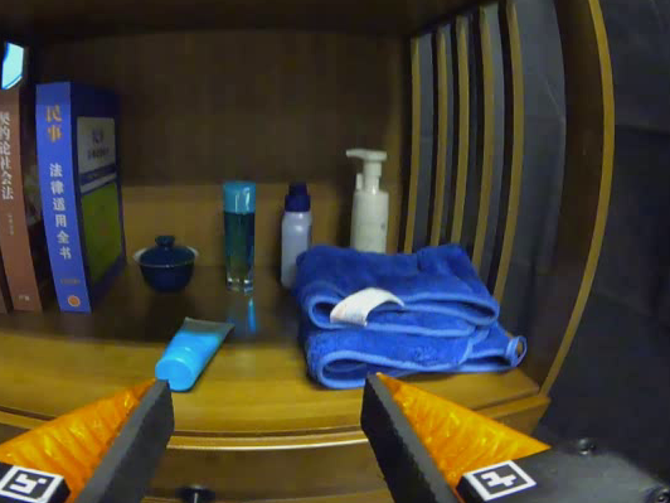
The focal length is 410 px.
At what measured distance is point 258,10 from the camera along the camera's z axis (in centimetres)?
39.4

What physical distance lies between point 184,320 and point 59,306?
14.6cm

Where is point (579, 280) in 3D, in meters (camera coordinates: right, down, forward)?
(0.171, 0.026, 0.249)

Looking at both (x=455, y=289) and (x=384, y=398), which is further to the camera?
(x=455, y=289)

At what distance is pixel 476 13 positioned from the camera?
1.133ft

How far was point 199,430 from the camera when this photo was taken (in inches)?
9.14

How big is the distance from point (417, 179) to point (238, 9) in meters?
0.343

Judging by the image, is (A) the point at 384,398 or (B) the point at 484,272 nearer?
(A) the point at 384,398

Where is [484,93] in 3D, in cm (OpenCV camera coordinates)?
(15.4, -17.2, 36.1)

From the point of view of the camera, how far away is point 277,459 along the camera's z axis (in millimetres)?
228

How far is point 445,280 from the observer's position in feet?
1.119

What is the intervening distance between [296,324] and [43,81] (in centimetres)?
51.8

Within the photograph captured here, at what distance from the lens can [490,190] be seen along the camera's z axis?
0.379 metres

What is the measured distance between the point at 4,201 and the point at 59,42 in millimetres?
302

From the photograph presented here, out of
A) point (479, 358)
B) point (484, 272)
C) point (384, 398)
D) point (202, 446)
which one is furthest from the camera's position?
point (484, 272)

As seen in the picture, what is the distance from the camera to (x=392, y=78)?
55.0 cm

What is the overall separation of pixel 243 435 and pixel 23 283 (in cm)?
30.5

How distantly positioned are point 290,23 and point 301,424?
1.681 feet

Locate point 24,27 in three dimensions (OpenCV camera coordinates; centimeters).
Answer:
(-34.9, -29.9, 30.6)

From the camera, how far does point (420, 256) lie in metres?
0.407

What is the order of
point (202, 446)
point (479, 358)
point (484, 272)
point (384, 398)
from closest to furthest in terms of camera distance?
point (384, 398) → point (202, 446) → point (479, 358) → point (484, 272)

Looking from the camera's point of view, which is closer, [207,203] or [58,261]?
[58,261]

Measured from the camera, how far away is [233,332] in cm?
36.8
